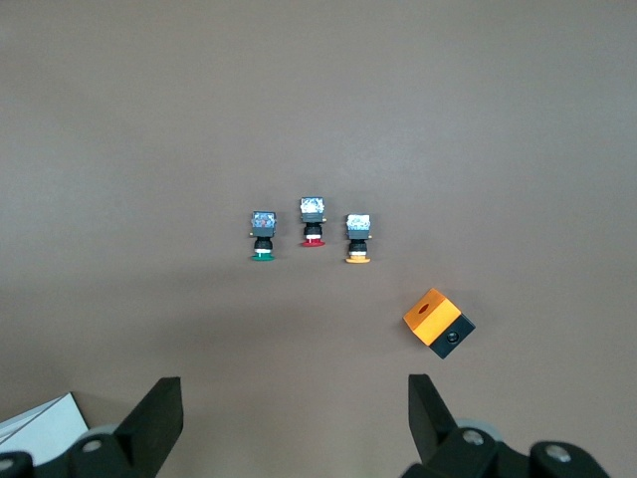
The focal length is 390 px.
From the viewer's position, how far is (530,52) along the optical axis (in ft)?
1.973

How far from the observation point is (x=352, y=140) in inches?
24.43

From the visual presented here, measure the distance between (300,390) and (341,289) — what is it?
7.61 inches

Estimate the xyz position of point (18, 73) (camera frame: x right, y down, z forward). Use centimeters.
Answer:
(-48.6, -26.9, 61.4)

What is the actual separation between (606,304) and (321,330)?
1.581 feet

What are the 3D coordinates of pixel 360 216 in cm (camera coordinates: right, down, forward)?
(6.3, -3.8, 61.2)

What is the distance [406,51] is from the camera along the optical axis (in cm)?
60.4

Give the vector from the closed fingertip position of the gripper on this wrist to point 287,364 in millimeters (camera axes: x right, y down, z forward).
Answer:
(-47, 154, 497)

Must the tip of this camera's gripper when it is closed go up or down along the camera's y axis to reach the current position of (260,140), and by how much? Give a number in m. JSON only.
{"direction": "up", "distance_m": 0.221}

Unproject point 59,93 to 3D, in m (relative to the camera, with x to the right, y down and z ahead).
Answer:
(-0.423, -0.238, 0.616)

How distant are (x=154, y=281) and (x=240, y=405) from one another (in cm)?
26.1

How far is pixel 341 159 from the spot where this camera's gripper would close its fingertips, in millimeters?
500

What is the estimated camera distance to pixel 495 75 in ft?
1.988

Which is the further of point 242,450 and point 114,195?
point 242,450

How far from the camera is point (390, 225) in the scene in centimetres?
63.5

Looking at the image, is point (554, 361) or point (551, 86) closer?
point (551, 86)

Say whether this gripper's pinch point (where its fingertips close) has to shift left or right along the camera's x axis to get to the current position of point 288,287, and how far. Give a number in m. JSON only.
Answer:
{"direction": "left", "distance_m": 0.044}

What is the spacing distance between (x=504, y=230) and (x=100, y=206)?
67.0cm

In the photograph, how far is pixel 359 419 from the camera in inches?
26.39

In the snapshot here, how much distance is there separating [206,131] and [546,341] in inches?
26.30

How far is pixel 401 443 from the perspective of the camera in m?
0.674

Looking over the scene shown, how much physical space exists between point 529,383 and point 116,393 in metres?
0.716

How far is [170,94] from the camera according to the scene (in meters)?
0.615

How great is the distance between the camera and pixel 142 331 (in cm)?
65.6

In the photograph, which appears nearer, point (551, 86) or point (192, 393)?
point (551, 86)
